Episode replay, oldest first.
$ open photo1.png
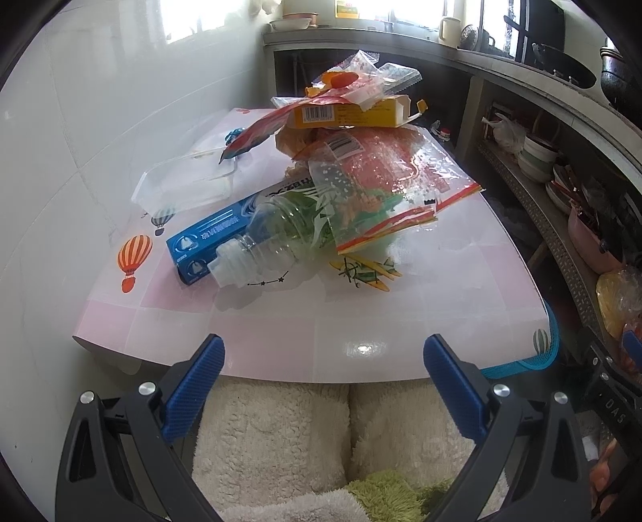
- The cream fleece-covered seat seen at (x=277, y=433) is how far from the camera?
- about 6.4 inches
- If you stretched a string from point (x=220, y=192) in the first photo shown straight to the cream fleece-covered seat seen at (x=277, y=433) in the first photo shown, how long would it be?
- about 11.8 inches
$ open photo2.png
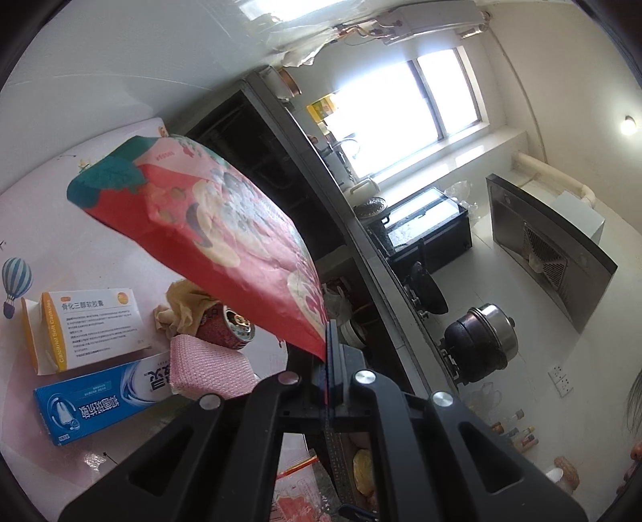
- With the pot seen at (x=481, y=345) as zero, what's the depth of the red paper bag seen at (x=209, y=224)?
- about -25.7 inches
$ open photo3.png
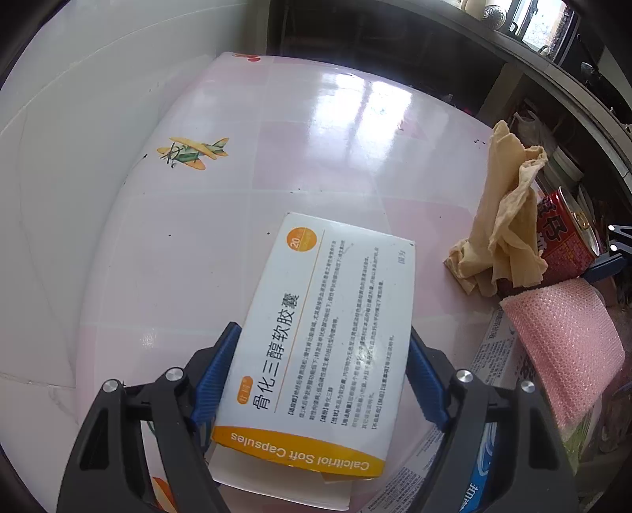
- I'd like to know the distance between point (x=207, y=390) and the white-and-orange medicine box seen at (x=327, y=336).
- about 2.0 inches
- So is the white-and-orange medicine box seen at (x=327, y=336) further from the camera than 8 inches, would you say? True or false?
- false
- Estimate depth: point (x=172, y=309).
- about 4.8 inches
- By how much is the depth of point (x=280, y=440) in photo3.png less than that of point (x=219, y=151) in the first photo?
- 14.1 inches
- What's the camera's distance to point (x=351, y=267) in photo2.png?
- about 49.9 inches
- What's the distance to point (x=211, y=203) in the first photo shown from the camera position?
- about 12.5 inches
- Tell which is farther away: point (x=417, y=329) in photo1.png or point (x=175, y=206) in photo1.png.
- point (x=175, y=206) in photo1.png
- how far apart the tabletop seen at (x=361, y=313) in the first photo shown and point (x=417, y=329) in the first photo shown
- about 2.1 inches
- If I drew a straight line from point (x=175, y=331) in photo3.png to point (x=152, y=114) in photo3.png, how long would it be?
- about 10.8 inches
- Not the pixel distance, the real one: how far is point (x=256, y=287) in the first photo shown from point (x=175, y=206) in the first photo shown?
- about 7.9 inches
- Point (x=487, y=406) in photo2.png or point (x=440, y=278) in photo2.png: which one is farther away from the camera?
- point (x=440, y=278) in photo2.png
